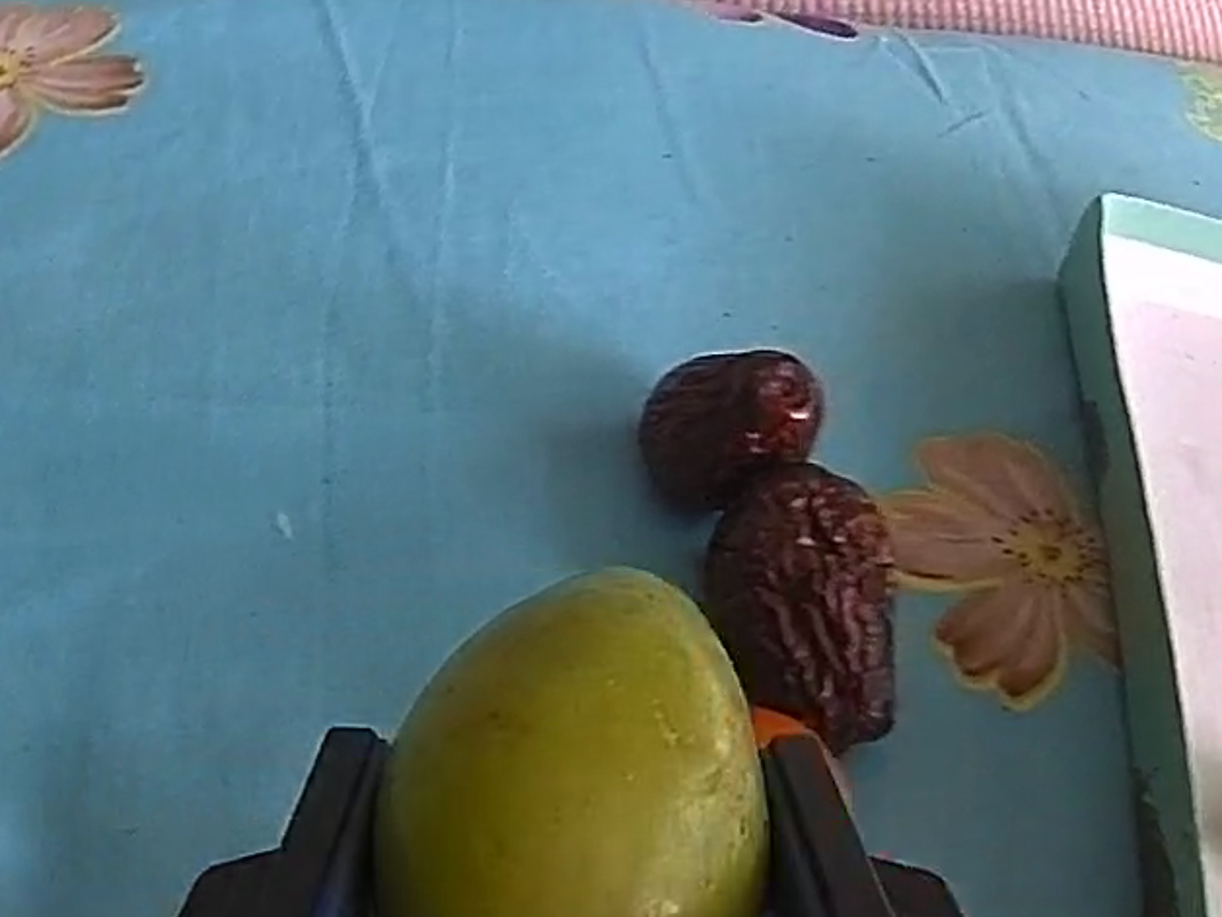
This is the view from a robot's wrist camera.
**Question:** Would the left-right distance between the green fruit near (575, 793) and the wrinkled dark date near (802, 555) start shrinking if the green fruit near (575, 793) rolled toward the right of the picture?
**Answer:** yes

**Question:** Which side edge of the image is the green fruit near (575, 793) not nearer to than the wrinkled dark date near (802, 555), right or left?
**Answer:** right

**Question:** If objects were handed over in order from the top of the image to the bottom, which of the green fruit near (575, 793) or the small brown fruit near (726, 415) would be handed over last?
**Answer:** the green fruit

